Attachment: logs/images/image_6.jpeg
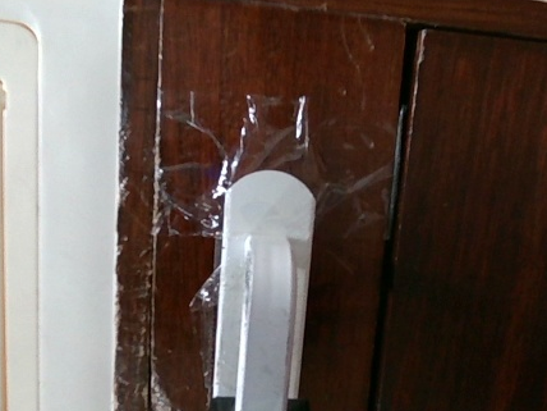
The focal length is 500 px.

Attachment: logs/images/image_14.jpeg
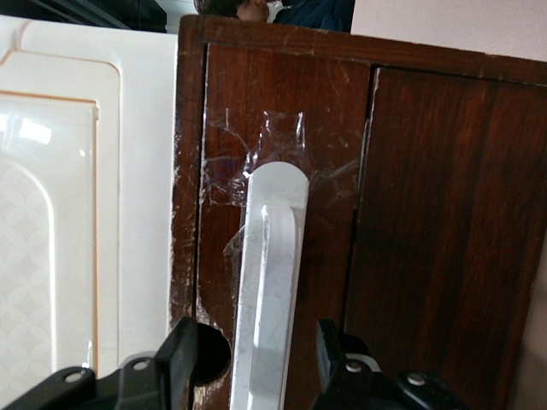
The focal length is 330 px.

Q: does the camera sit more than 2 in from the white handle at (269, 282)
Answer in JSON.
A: {"answer": true}
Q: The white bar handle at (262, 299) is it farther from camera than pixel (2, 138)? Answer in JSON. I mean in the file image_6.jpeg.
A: {"answer": false}
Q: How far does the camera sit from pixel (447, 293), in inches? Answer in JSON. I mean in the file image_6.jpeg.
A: {"answer_in": 7.0}
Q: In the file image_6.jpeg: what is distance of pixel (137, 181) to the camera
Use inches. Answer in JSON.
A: {"answer_in": 6.6}
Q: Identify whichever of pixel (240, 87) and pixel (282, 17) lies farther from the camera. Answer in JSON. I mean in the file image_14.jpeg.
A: {"answer": "pixel (282, 17)"}
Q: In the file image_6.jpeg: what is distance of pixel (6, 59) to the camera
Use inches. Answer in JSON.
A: {"answer_in": 6.8}
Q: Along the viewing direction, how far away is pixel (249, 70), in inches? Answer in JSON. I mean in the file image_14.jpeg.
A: {"answer_in": 6.2}
